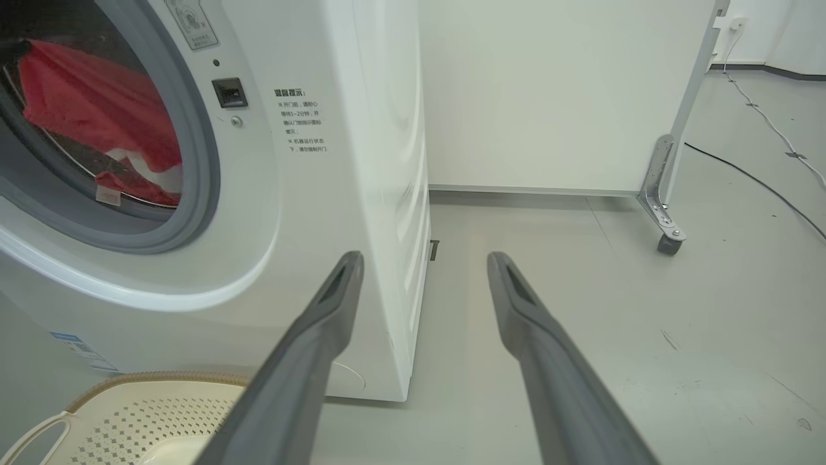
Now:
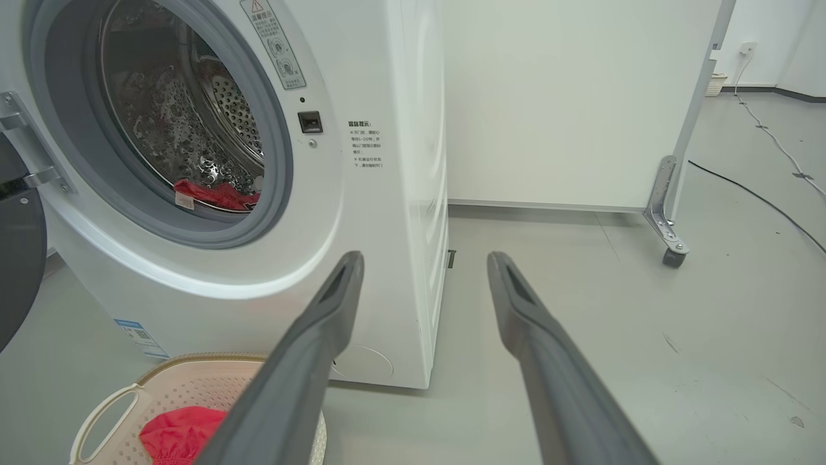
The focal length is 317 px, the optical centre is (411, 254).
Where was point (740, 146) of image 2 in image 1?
[732, 125]
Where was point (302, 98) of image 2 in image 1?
[215, 61]
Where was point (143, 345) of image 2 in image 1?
[88, 359]
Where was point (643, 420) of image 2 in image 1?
[641, 427]
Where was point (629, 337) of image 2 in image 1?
[624, 333]
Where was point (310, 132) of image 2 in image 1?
[232, 107]
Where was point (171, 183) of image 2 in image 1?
[93, 174]
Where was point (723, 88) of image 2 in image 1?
[712, 65]
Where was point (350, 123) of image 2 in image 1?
[276, 91]
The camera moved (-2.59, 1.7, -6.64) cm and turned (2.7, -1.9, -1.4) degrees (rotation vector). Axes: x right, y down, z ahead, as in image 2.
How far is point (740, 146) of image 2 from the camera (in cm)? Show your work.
Same point in image 1: (732, 125)
Lens distortion: too large to triangulate
Depth ≈ 142.6 cm
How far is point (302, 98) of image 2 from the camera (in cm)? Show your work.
Same point in image 1: (215, 61)
Lens distortion: small
Corrected for the turn = (215, 61) rotated by (-2.7, 1.9, 1.4) degrees = (239, 80)
Shift in x = 239 - 302 = -63 px
Pixels from centre = 239 - 411 = -172 px
Depth = (focal length · move right - pixels from centre · move ahead) / shift = (317 · (-2.59) - (-172) · (-6.64)) / (-63) = (-821.03 - 1142.08) / (-63) = -1963.11 / (-63) = 31.2 cm
